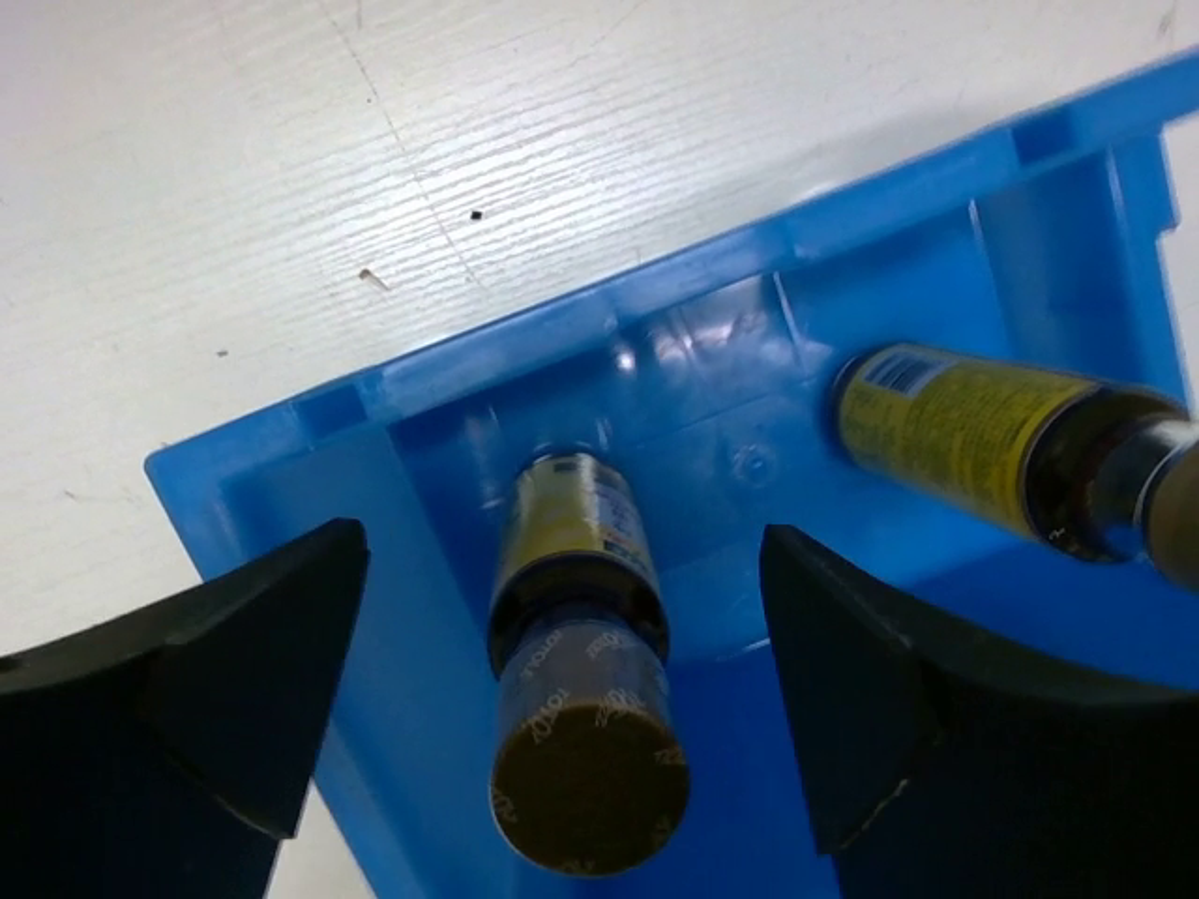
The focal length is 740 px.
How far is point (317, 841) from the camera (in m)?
0.273
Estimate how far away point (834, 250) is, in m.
0.130
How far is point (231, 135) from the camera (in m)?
0.224
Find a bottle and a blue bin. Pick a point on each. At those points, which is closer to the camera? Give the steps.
Bottle: pixel (1080, 463), depth ≈ 13.7 cm
Blue bin: pixel (1005, 244), depth ≈ 22.8 cm
Compare the depths: 13.7 < 22.8
Closer: bottle
